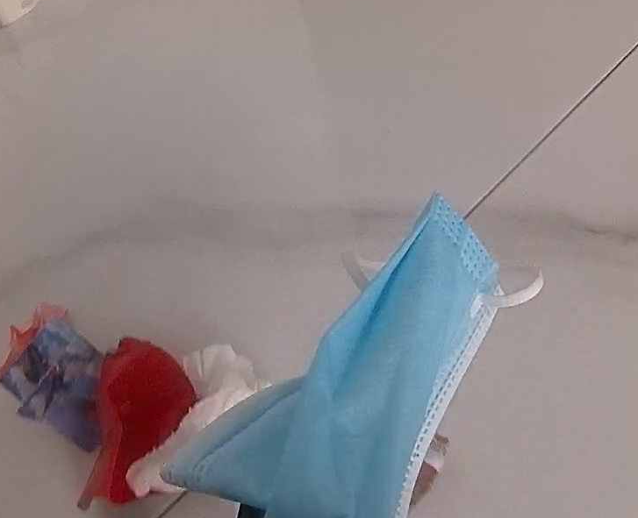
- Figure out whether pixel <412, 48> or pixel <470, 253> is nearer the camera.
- pixel <470, 253>
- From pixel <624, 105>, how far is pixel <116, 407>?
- 36.6 centimeters
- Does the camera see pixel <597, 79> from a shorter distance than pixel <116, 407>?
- no
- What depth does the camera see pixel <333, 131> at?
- 34.8 centimeters
